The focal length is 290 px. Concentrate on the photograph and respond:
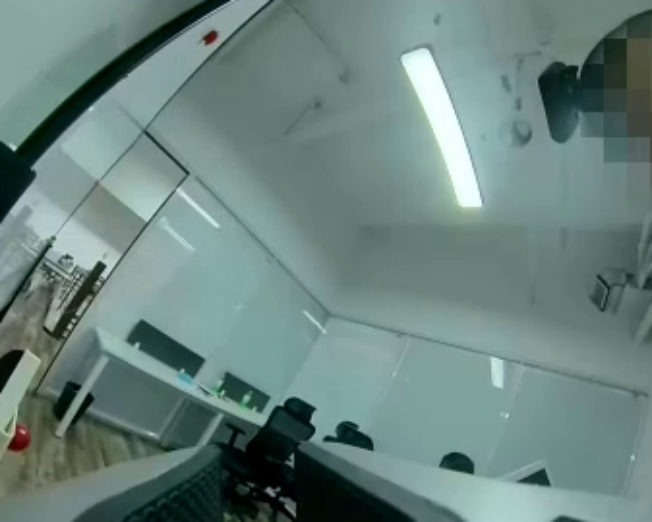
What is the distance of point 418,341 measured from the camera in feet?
10.102

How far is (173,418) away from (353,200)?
129.35 inches

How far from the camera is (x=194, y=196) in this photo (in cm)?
249.5

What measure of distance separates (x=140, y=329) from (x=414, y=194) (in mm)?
3127

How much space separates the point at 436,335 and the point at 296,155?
2478 millimetres

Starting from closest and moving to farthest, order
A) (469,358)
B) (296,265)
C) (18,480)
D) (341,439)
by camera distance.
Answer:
(18,480)
(341,439)
(469,358)
(296,265)

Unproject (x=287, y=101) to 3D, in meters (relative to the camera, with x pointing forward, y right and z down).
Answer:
(2.854, -0.332, -1.635)

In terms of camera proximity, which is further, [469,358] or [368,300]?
[368,300]

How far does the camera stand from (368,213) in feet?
12.962

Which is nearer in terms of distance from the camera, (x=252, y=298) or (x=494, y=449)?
(x=494, y=449)

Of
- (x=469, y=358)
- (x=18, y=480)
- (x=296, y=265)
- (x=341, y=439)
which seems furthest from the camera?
(x=296, y=265)

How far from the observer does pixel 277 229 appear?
125.96 inches

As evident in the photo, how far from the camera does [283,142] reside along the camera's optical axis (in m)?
3.181

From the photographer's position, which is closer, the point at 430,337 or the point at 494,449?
the point at 494,449

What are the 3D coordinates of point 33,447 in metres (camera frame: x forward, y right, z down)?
(0.904, -1.611, 1.037)

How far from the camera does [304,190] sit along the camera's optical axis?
11.376ft

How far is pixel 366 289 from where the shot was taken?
149.59 inches

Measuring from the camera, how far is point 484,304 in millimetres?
2967

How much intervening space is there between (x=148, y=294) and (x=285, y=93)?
2.341 m

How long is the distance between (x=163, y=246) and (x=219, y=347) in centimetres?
113.4

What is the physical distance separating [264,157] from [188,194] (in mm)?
955

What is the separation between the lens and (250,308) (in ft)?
9.627

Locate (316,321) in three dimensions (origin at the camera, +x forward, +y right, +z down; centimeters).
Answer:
(365.4, -10.8, 76.4)
